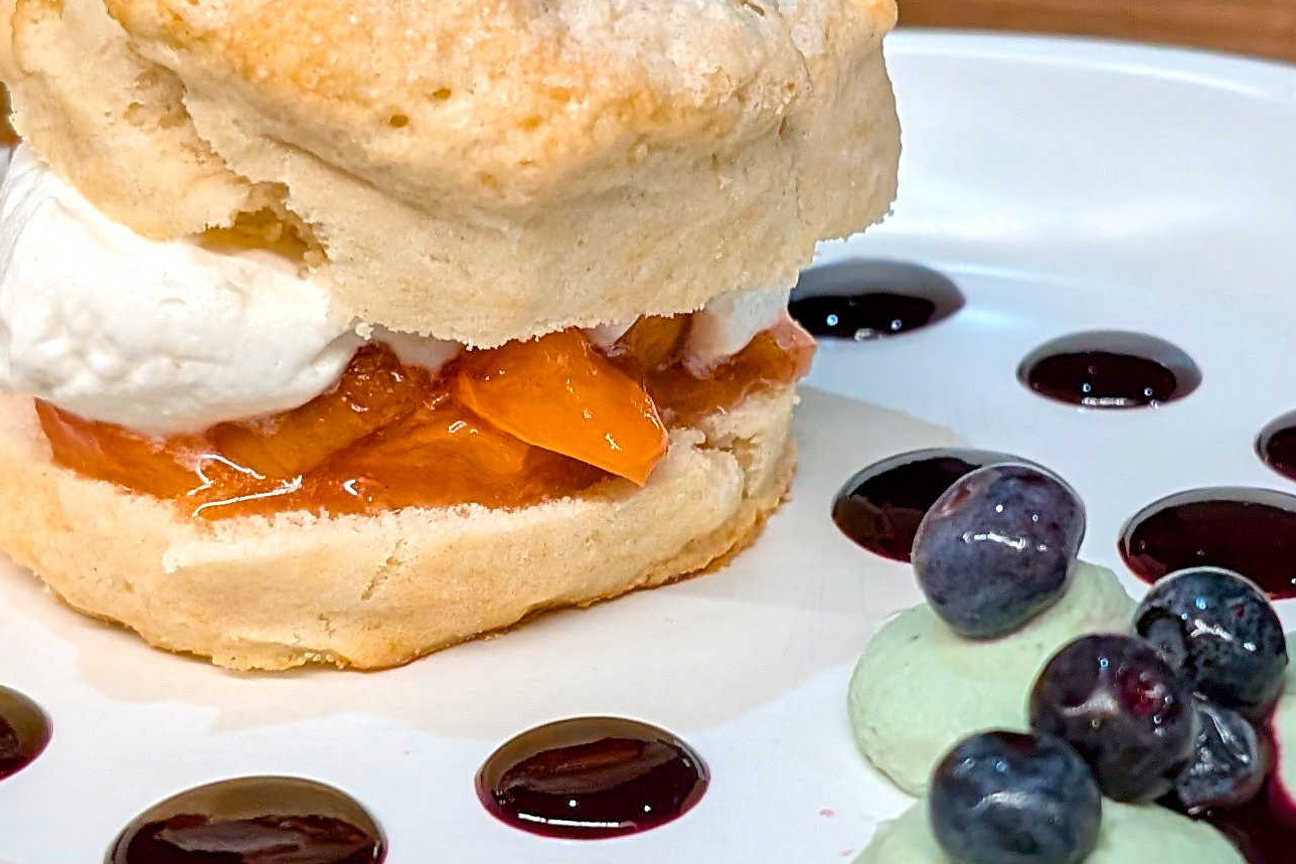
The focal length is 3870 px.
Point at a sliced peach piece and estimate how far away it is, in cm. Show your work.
Location: (327, 418)
Opposite edges: (226, 459), (428, 374)
Apparent size = sqrt((428 - 226)**2 + (459 - 374)**2) = 219 px
Actual size ~ 1.8 cm
Depth = focal length * actual size / apparent size = 3870 * 1.8 / 219 = 31.8 cm
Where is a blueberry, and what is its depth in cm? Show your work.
Location: (998, 546)
Opposite edges: (939, 617), (1060, 478)
Apparent size = sqrt((1060 - 939)**2 + (617 - 478)**2) = 184 px
Actual size ~ 1.4 cm
Depth = focal length * actual size / apparent size = 3870 * 1.4 / 184 = 29.4 cm
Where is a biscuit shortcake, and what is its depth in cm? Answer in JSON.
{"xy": [391, 215], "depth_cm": 31.4}
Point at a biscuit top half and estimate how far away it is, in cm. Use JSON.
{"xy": [435, 50], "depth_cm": 30.6}
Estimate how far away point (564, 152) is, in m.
0.305
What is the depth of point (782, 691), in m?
0.321
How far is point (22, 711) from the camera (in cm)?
31.9
